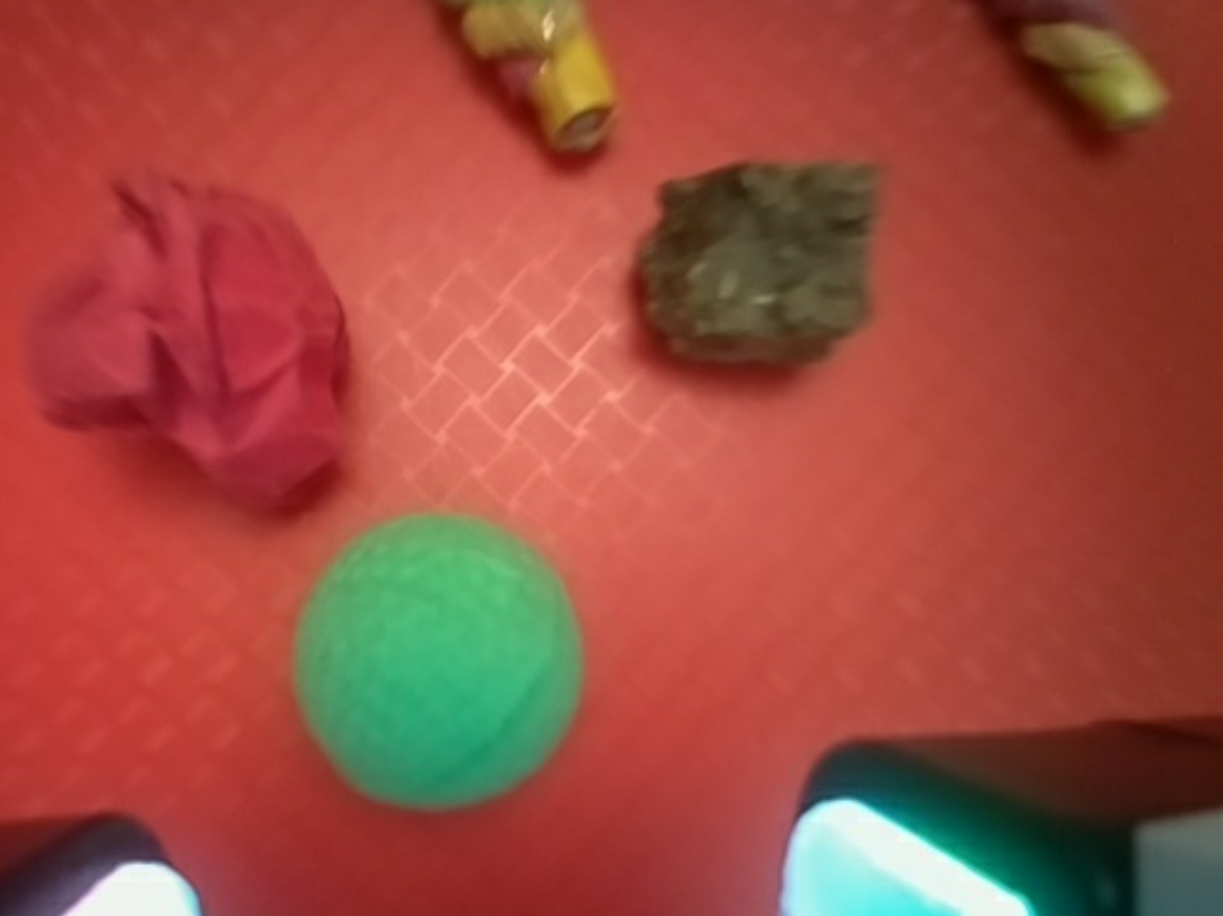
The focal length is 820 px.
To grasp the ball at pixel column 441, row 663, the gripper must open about 4 centimeters.
